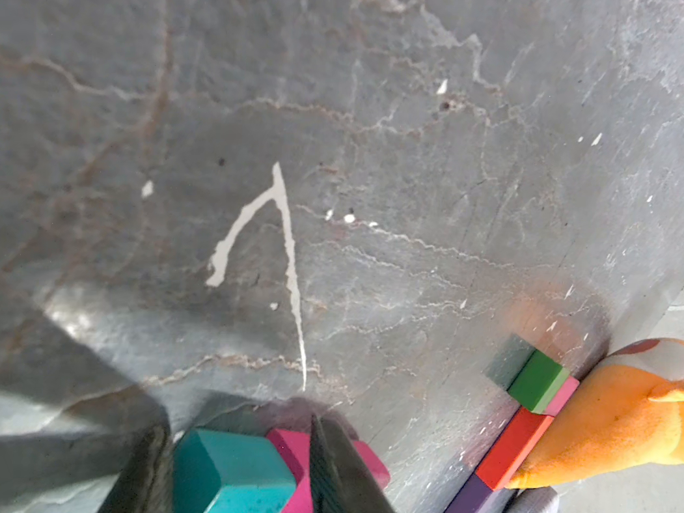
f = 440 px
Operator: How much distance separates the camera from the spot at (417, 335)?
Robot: That's 16.1 cm.
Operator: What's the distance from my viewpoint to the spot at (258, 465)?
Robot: Depth: 10.3 cm.
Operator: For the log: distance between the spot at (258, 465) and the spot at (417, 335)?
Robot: Roughly 7.5 cm in a straight line.
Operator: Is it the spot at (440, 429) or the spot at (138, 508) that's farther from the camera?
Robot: The spot at (440, 429) is more distant.
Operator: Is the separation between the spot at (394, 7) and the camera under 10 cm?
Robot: yes
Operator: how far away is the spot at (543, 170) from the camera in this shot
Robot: Maybe 16.4 cm.
